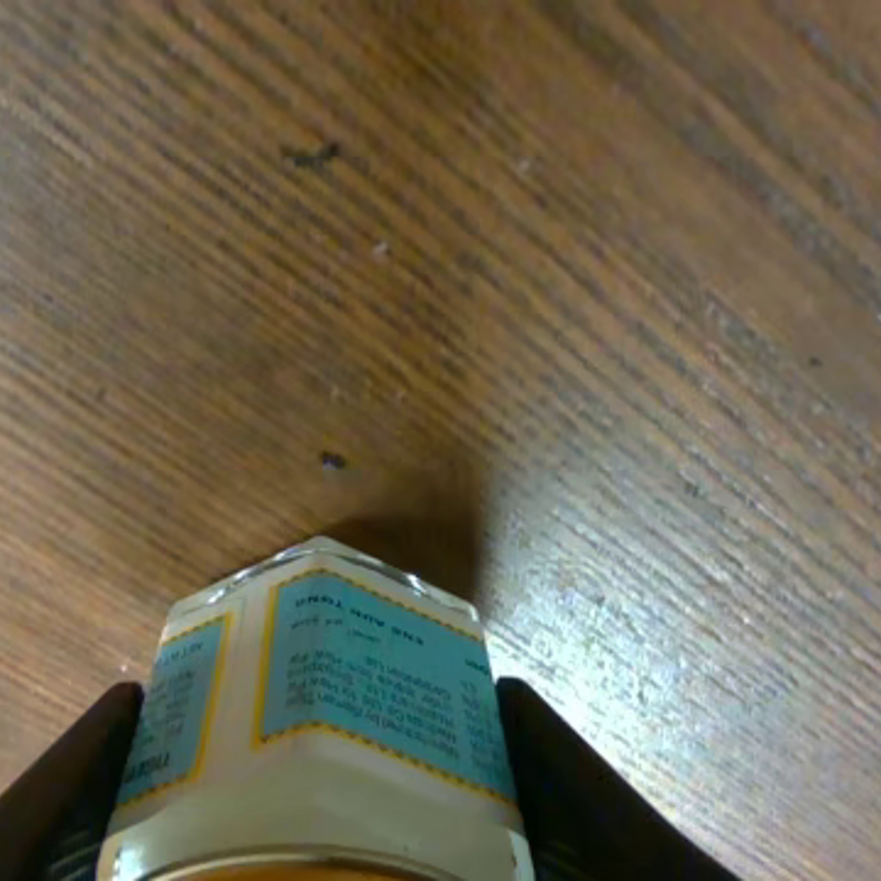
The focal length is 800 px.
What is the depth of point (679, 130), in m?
0.07
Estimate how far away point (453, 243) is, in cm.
7.9
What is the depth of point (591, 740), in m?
0.11
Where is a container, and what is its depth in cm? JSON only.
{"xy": [319, 754], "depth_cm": 7.1}
